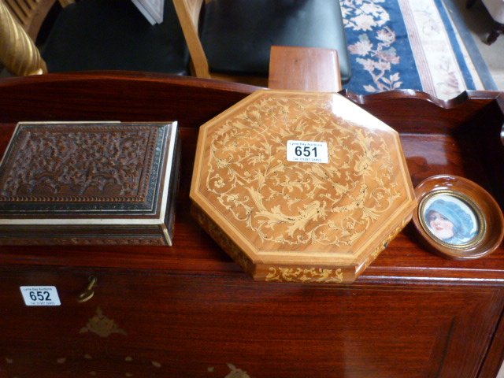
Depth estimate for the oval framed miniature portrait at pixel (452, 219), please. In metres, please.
~0.558 meters

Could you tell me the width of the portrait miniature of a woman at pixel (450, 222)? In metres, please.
~0.054 meters

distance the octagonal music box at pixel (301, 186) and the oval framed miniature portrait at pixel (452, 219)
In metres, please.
~0.164 meters

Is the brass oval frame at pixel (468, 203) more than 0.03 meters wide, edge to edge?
yep

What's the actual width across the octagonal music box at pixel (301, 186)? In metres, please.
~0.211 meters

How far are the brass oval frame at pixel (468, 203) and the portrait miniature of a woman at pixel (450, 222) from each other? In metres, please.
~0.033 meters

